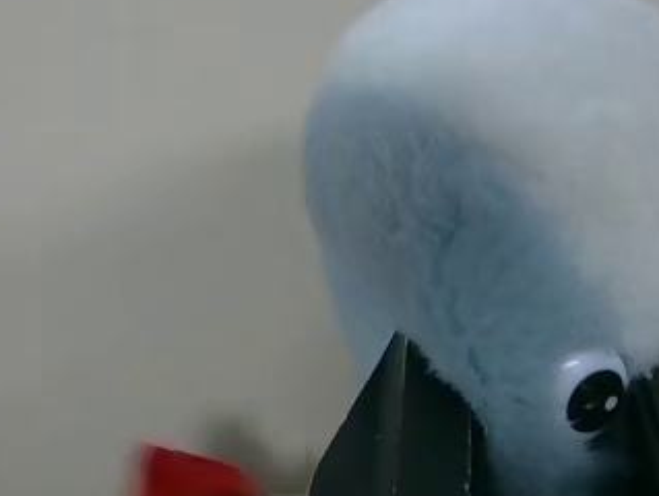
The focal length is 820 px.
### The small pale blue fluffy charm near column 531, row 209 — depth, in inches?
2.5 inches

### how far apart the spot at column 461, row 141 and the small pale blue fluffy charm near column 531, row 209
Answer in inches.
0.3 inches

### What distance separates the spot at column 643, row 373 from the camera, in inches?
2.5 inches

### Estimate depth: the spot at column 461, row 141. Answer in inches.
2.7 inches

